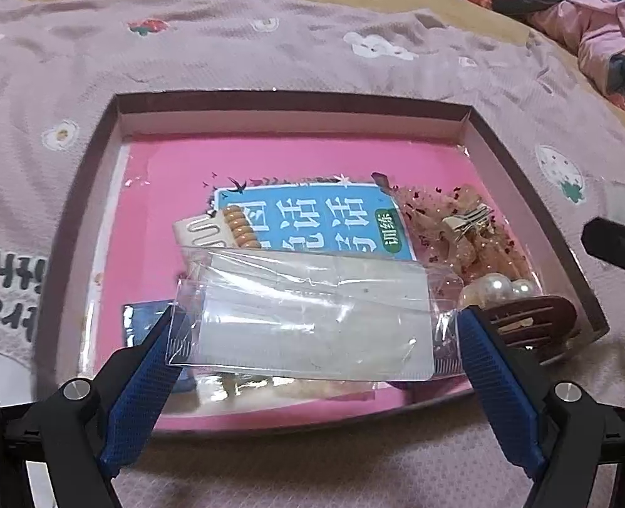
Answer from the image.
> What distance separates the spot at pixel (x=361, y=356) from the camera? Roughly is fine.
106mm
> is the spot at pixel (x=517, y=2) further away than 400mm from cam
Yep
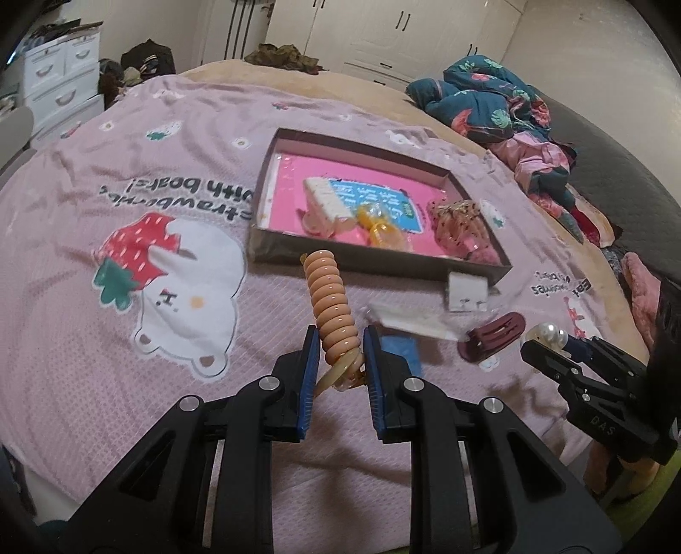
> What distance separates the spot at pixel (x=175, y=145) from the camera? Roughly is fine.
289mm
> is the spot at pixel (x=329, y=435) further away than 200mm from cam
Nope
